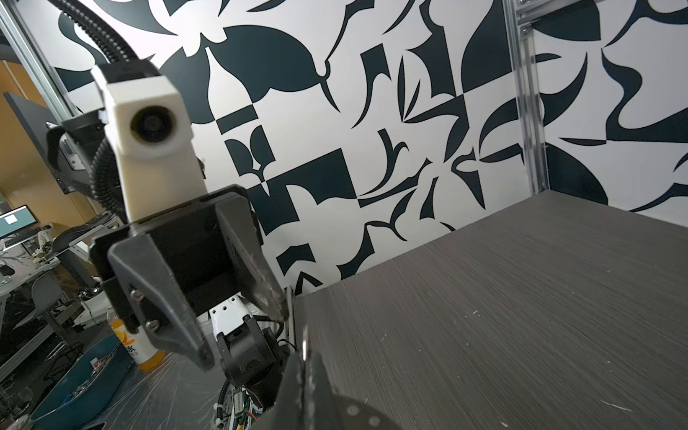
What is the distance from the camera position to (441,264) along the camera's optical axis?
2.214 feet

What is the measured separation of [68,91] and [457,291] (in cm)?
92.5

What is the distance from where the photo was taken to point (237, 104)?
629 mm

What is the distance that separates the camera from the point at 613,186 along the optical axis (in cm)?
68.8

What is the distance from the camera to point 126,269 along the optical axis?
5.21 inches

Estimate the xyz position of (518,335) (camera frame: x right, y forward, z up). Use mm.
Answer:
(259, 477, -170)

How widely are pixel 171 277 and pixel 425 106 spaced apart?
72.8cm

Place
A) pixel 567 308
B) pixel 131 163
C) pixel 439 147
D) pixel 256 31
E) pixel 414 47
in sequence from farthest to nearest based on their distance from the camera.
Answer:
pixel 439 147 > pixel 414 47 > pixel 256 31 > pixel 567 308 > pixel 131 163

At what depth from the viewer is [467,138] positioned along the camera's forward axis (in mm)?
789

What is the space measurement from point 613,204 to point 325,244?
64.6 cm

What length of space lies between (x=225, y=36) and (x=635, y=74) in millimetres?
787

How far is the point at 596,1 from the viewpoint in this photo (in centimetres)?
58.0

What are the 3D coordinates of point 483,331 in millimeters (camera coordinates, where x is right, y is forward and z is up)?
(219, 499, -176)

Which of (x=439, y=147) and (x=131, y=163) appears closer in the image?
(x=131, y=163)

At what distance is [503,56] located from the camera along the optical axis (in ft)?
2.444

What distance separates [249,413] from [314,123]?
571 millimetres

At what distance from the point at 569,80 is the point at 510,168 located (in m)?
0.225

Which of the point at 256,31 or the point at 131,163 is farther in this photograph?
the point at 256,31

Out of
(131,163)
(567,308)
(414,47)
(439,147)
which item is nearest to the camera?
(131,163)

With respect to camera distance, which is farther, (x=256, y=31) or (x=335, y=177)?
(x=335, y=177)

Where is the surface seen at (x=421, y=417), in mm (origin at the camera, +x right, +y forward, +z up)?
(101, 410, -258)

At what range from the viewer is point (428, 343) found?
0.509 m

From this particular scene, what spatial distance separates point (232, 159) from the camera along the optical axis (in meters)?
0.661
